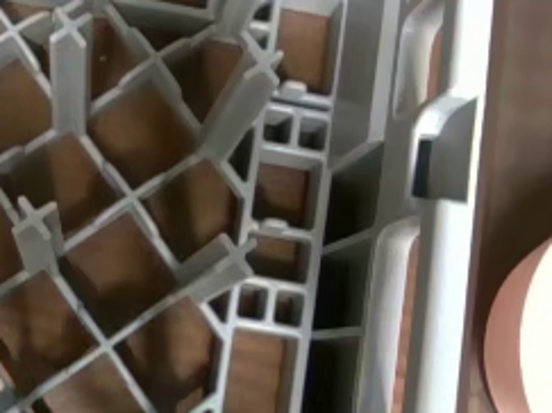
Straight-line distance, pixel (3, 184) to pixel (67, 121)?
A: 37 millimeters
B: 24 millimeters
-> A
Tell me the distance between pixel (157, 348) and pixel (19, 123).
A: 102 millimeters
B: 58 millimeters
-> A
Would pixel (3, 184) be more than 100 millimeters from the camera in this shot?
A: No
B: Yes
-> B
As seen in the photo, which lies farther from the camera: pixel (512, 243) or pixel (67, 121)?
A: pixel (512, 243)
B: pixel (67, 121)
-> A
Guess how far pixel (19, 123) is from the lens.
A: 469 millimeters
B: 276 millimeters
-> B
